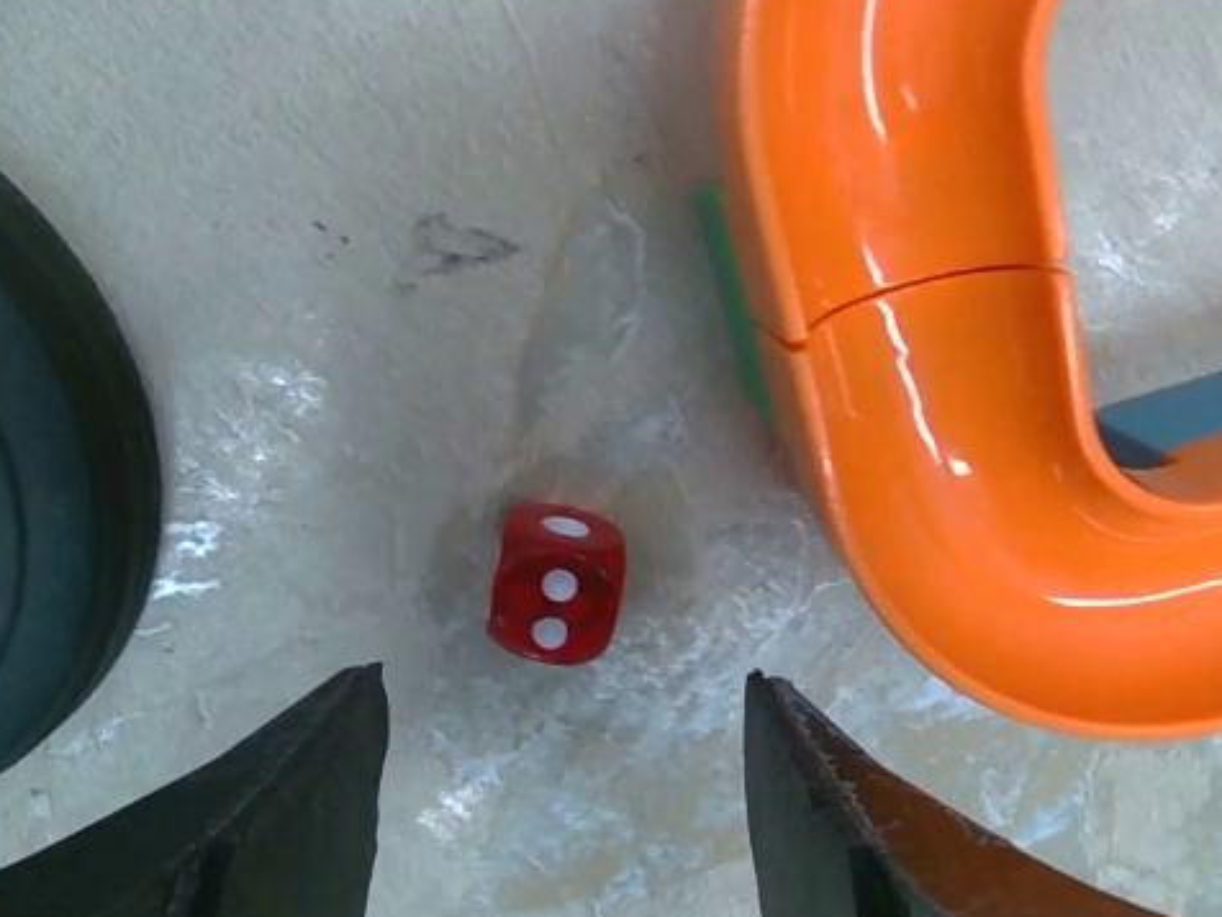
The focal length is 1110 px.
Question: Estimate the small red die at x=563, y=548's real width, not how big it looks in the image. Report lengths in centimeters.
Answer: 1.7

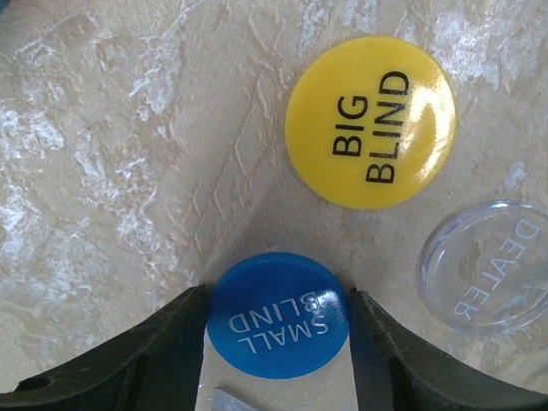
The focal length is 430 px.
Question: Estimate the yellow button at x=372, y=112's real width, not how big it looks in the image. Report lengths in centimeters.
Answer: 5.0

